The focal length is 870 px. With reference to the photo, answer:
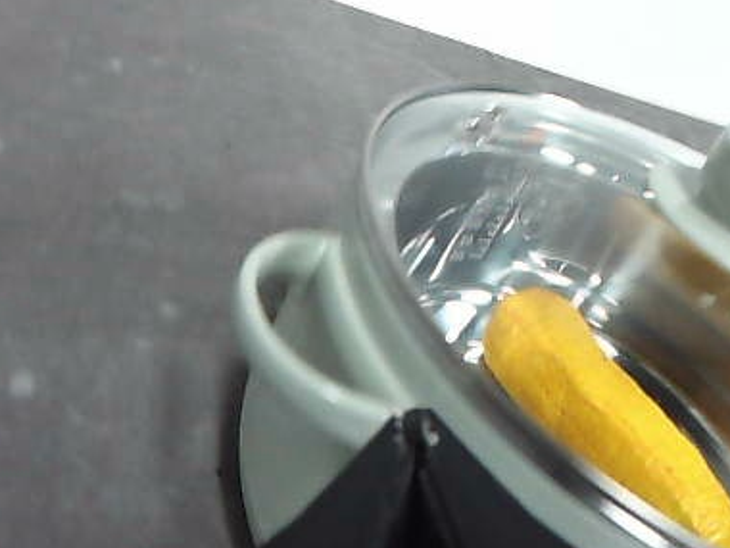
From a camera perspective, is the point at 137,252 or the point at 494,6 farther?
the point at 494,6

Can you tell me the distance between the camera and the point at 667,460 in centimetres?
30.6

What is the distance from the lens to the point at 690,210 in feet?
0.88

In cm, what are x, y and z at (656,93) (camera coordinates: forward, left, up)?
(92.0, -31.2, 19.4)

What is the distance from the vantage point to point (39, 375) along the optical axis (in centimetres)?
34.1

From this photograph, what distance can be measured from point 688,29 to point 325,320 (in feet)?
2.50

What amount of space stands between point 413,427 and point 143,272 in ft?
1.00

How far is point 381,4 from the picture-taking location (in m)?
0.79

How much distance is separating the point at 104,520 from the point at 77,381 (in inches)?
2.48

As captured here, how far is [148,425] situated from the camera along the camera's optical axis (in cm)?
34.2

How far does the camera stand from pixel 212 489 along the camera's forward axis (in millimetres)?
330

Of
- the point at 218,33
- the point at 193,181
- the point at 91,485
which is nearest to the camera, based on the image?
the point at 91,485

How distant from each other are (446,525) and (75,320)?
30.4 cm

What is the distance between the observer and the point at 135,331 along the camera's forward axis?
0.38 metres

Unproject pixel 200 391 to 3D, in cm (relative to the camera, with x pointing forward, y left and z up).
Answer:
(36.5, 6.7, -4.8)

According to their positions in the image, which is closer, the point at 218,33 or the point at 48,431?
the point at 48,431

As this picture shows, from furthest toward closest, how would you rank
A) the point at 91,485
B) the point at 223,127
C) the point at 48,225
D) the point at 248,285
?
the point at 223,127
the point at 48,225
the point at 91,485
the point at 248,285

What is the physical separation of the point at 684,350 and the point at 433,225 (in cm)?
13.3

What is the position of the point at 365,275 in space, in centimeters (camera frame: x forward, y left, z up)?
(24.3, 0.0, -0.1)

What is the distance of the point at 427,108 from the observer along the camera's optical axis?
1.049ft

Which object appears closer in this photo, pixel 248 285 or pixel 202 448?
pixel 248 285

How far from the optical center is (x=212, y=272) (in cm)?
42.5
